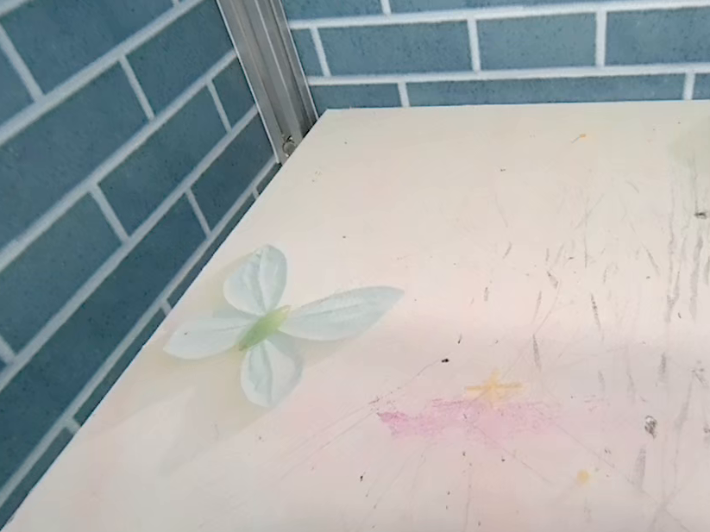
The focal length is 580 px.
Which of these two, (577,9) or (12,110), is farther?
(577,9)

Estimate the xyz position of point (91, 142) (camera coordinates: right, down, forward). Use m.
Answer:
(-0.135, -0.059, 0.360)

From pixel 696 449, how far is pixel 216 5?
407 mm

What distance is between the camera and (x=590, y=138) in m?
0.349

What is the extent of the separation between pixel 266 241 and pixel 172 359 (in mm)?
85

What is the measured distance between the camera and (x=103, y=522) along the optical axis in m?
0.236

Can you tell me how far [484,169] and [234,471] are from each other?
21.4 centimetres

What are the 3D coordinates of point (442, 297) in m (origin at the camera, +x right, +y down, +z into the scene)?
(0.044, 0.016, 0.278)

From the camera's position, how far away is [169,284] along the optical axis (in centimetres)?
40.7

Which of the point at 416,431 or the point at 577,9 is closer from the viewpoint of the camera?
the point at 416,431

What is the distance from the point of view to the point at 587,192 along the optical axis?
0.310m

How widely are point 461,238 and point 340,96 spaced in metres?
0.221

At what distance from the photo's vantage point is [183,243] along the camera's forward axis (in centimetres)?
41.9

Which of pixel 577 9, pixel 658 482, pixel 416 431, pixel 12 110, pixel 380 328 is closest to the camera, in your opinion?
pixel 658 482

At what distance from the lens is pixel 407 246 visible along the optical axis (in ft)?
1.035

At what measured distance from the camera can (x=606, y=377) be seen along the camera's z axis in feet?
0.714

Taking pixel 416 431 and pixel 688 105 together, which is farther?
pixel 688 105

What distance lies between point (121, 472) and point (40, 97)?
184 millimetres

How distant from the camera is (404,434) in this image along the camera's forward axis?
22.6 cm

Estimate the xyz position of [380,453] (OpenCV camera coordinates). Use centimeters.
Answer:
(1.1, 6.9, 22.3)

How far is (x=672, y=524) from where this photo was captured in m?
0.168

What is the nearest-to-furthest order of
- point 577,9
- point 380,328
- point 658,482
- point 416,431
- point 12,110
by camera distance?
1. point 658,482
2. point 416,431
3. point 380,328
4. point 12,110
5. point 577,9

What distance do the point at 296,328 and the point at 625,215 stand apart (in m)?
0.177
